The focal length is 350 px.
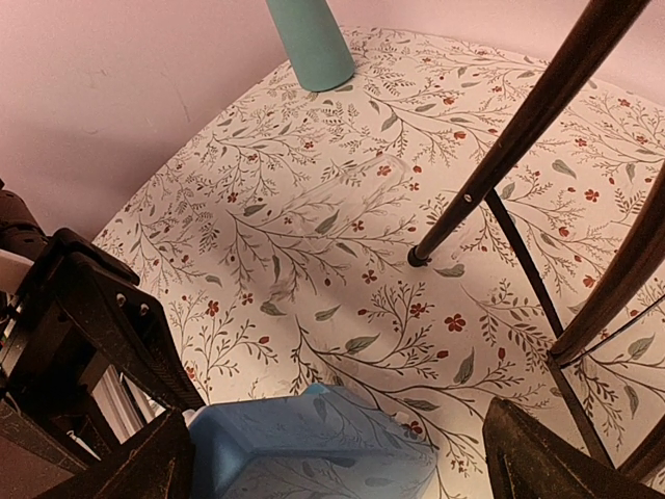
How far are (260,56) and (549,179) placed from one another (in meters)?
0.645

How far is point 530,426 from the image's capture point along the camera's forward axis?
73 mm

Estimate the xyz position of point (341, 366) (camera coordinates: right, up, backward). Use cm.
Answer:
(0.6, -10.3, -29.6)

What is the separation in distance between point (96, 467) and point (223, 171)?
0.495 metres

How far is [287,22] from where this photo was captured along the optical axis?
443mm

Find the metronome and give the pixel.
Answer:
[312,447]

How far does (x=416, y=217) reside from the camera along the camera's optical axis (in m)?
0.354

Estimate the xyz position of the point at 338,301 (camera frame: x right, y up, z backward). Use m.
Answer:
(0.004, -0.052, -0.332)

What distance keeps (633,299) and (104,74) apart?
80.4 centimetres

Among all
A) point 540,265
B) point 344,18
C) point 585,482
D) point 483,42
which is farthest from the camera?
point 344,18

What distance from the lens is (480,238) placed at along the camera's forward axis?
0.318 metres

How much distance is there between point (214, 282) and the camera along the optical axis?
39.6 cm

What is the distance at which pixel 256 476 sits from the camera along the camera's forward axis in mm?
90

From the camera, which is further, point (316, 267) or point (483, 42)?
point (483, 42)

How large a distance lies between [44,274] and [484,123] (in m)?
0.449

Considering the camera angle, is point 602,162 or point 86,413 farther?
point 602,162

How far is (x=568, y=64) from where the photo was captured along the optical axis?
0.079 metres

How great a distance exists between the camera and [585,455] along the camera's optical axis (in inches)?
2.20
